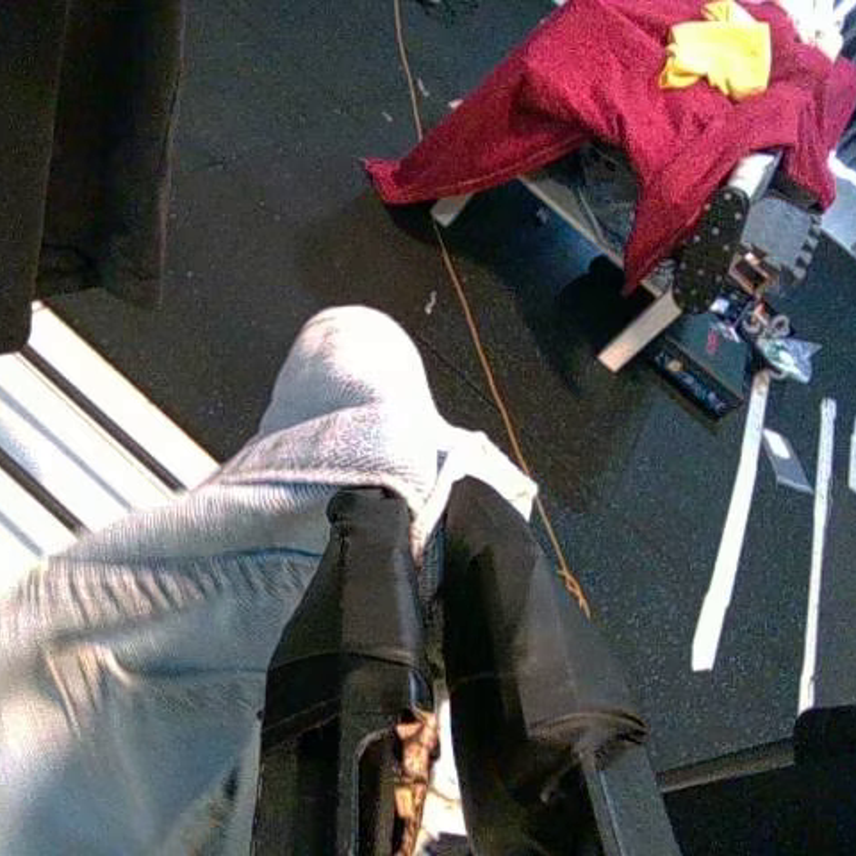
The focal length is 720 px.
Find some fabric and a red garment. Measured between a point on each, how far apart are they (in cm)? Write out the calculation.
Fabric: pixel (721, 49), depth ~ 114.0 cm
Red garment: pixel (578, 84), depth ~ 107.2 cm
Offset across the image ~ 26.5 cm
Depth offset = 114.0 - 107.2 = 6.8 cm
Straight-line distance = sqrt(offset across the image**2 + depth offset**2) = sqrt(26.5**2 + 6.8**2) = 27.4 cm
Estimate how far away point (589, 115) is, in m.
1.060
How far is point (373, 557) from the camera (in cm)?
7.7
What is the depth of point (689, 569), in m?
1.176
